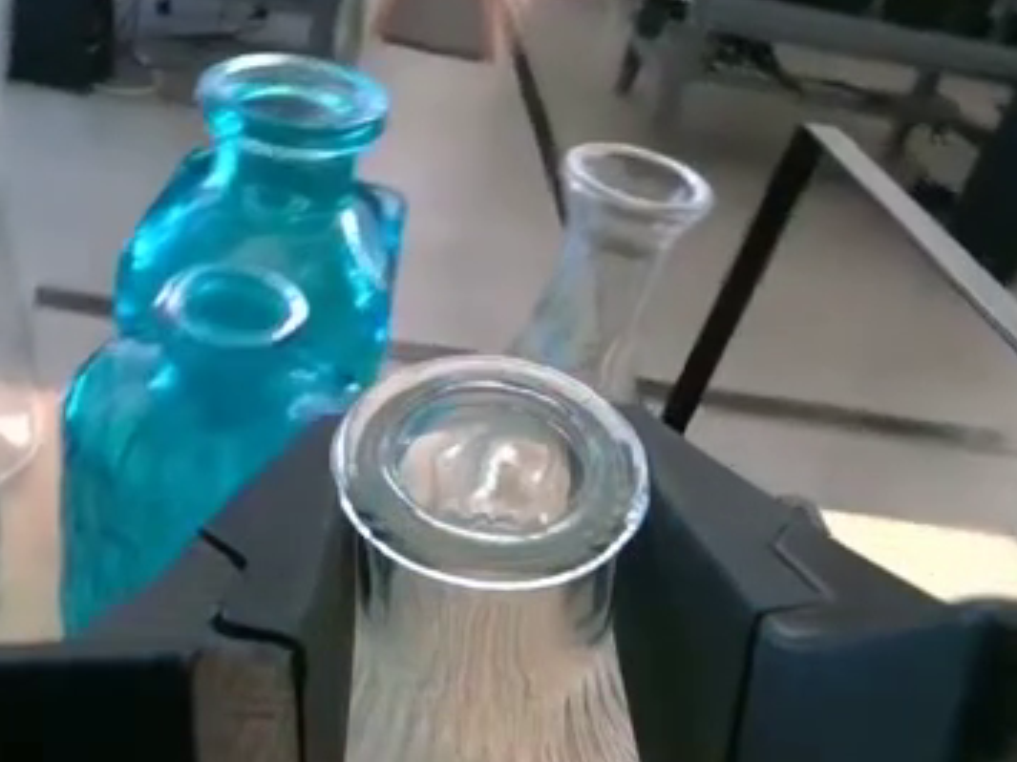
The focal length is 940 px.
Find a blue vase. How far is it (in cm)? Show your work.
Position in the image: (264, 204)
Edge pixels: (168, 185), (400, 237)
Size in the image = sqrt((400 - 168)^2 + (237 - 185)^2) = 238 px
Actual size: about 6.0 cm
Distance = focal length * actual size / size in the image = 940 * 6.0 / 238 = 23.7 cm
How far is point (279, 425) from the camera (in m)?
0.19
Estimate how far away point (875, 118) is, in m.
3.75
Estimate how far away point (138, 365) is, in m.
0.19
